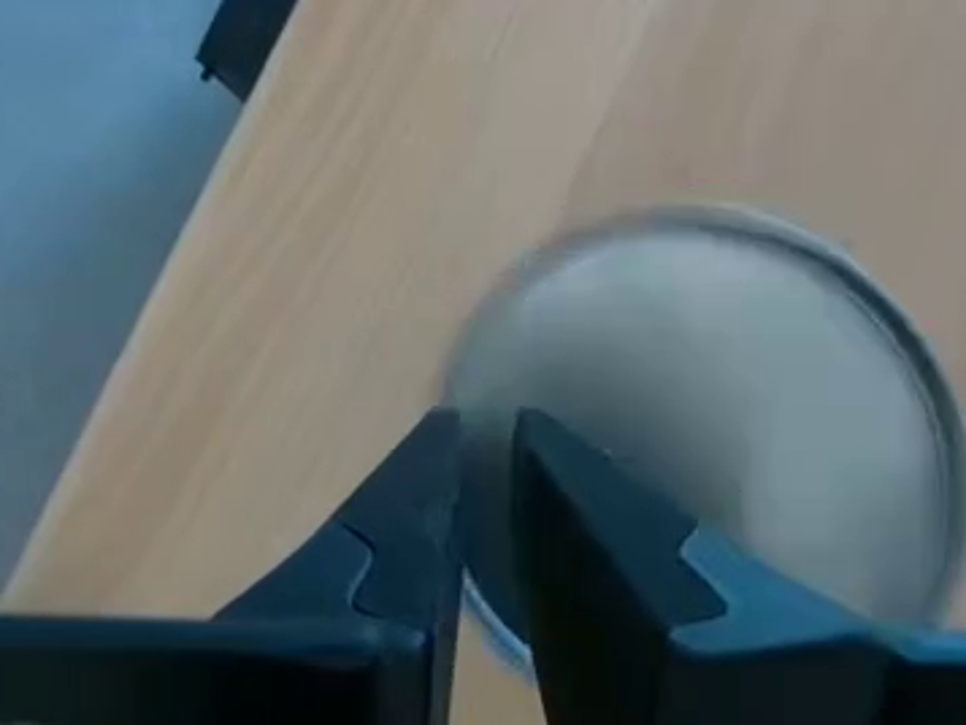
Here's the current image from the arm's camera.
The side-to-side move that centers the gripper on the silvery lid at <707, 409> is 2.8 centimeters to the right.
